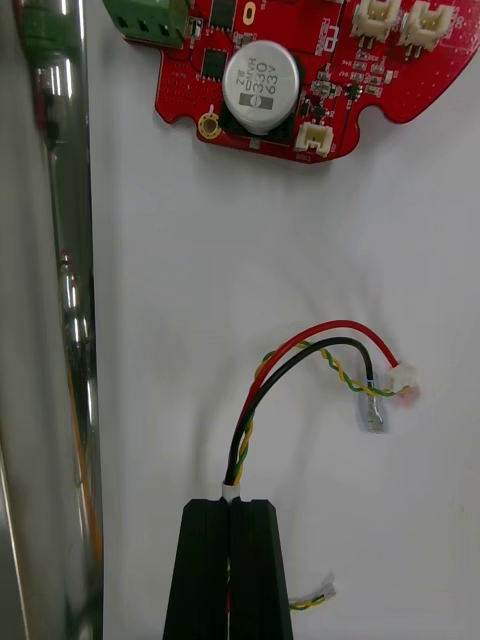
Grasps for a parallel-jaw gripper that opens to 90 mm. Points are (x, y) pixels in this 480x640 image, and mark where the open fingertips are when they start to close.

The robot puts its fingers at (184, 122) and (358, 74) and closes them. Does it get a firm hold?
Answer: Yes

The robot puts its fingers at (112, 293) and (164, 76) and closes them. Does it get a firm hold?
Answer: No

